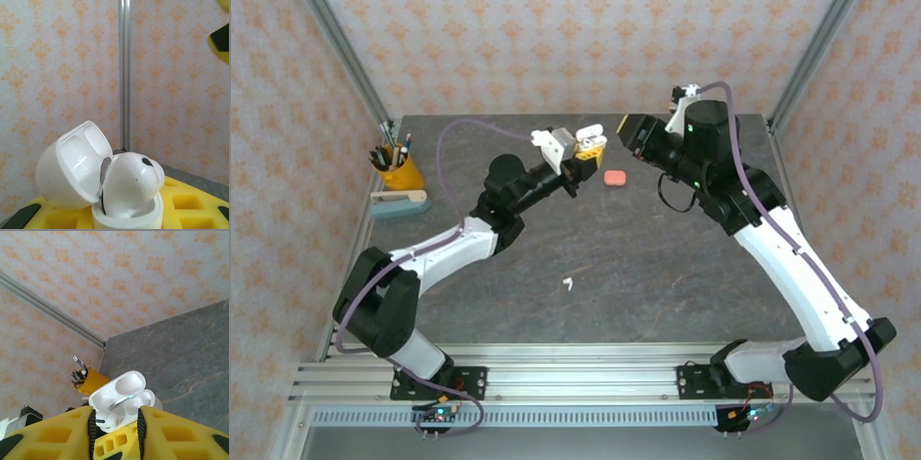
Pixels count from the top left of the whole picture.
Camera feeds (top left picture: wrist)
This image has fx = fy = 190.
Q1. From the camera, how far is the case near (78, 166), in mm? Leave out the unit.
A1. 61

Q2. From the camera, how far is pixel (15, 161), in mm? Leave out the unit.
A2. 482

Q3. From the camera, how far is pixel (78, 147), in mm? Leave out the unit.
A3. 69

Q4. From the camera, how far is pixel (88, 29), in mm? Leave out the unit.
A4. 591

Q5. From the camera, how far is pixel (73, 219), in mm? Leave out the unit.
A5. 61

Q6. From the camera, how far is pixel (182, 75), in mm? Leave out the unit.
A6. 631

